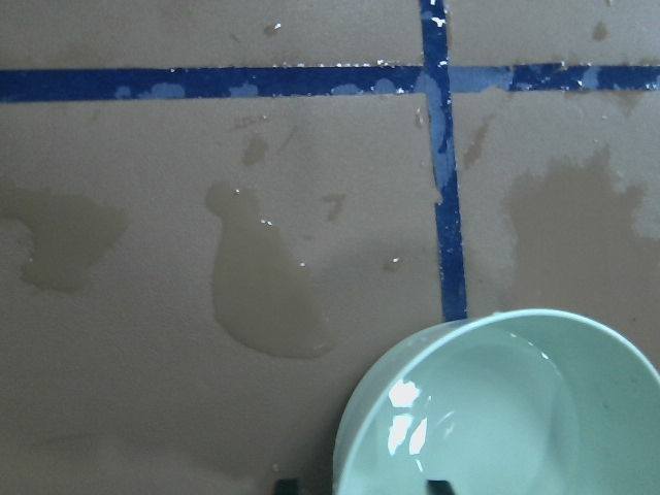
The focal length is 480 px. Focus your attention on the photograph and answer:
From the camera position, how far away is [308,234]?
168mm

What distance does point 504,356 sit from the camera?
6.94 inches

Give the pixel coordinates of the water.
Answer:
(474, 411)

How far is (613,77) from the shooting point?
0.195 m

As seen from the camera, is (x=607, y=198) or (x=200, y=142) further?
(x=607, y=198)

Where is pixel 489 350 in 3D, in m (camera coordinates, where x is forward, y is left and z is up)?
(0.175, -0.058, -0.037)

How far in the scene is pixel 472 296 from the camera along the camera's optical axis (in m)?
0.184

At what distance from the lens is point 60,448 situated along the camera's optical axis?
0.498ft

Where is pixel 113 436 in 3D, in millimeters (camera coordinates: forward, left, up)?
(155, 70, -60)

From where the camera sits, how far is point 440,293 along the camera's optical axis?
180 millimetres

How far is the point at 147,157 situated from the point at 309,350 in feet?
0.278

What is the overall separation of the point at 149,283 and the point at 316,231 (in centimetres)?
5.8

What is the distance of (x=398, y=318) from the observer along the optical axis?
0.177m

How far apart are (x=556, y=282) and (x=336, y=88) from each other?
115 millimetres

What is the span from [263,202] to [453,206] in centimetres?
7.1

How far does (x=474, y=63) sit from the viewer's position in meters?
0.181

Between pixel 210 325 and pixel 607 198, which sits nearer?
pixel 210 325

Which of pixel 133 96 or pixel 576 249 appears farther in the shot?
pixel 576 249
